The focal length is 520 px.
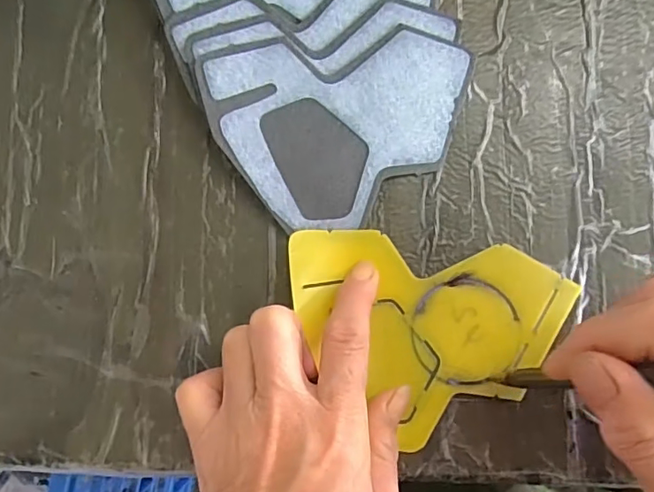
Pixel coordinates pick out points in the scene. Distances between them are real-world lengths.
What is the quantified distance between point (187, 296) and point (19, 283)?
0.279 feet

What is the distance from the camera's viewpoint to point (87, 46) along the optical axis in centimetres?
26.6

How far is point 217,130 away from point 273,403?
128 millimetres

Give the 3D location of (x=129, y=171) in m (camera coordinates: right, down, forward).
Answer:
(-0.098, -0.037, 0.260)

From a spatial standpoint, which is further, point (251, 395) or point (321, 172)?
point (321, 172)

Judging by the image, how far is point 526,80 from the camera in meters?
0.253

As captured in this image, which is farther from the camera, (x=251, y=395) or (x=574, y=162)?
(x=574, y=162)

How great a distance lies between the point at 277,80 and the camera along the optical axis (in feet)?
0.807

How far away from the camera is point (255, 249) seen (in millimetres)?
253

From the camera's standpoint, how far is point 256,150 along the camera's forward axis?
24.7 centimetres

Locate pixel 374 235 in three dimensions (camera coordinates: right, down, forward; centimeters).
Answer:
(2.2, -0.5, 24.8)

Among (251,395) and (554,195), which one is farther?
(554,195)

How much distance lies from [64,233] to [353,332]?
155mm

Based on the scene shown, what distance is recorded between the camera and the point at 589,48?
0.828 feet

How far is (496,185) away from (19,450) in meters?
0.260

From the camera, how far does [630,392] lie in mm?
160

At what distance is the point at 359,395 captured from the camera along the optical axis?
204 millimetres

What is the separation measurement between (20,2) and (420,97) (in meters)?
0.212

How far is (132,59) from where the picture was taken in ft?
0.873

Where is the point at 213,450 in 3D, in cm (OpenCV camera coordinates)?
(-4.5, 8.1, 20.8)

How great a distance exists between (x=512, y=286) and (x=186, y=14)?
19.8 cm
